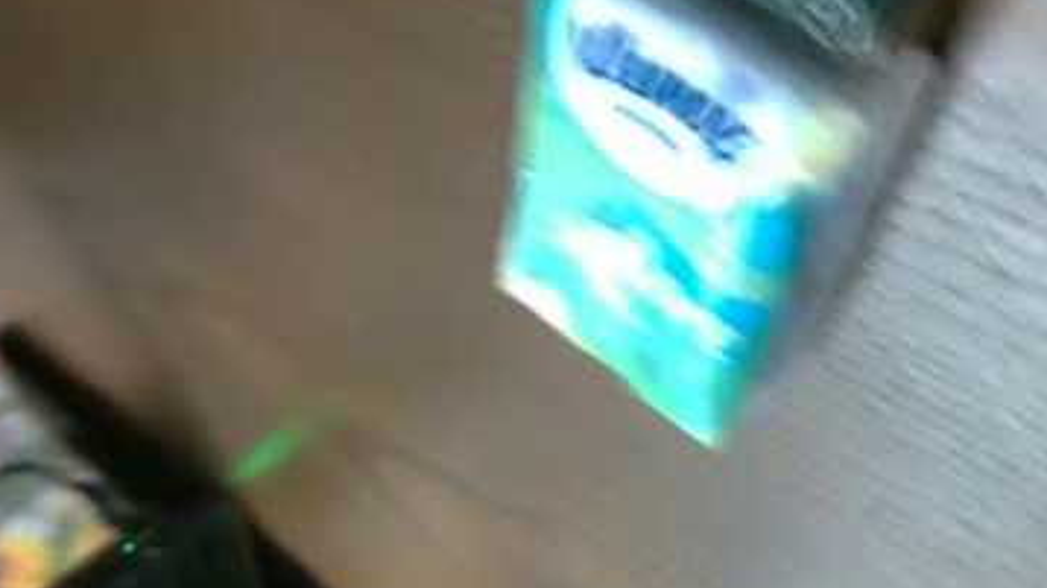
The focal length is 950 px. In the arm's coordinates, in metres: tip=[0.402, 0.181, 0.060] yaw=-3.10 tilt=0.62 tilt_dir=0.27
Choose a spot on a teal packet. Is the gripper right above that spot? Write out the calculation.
Teal packet: pixel (706, 144)
Spot straight below the gripper: (939, 224)
Offset right in the image ~ -0.022 m
Offset up in the image ~ 0.021 m
Image right, in the arm's axes = (cos(yaw), sin(yaw)) = (cos(-3.10), sin(-3.10)) = (-0.999, -0.042)
Image up, in the arm's axes = (-sin(yaw), cos(yaw)) = (0.042, -0.999)
Move = offset right * image right + offset up * image up = -0.022 * (-0.999, -0.042) + 0.021 * (0.042, -0.999) = (0.023, -0.020) m
Target = tip + move = (0.402, 0.181) + (0.023, -0.020) = (0.425, 0.161) m
Distance to move = sqrt(0.023**2 + (-0.020)**2) = 0.030 m
Lined up (within 0.02 m)? 0.030 >= 0.02, so no
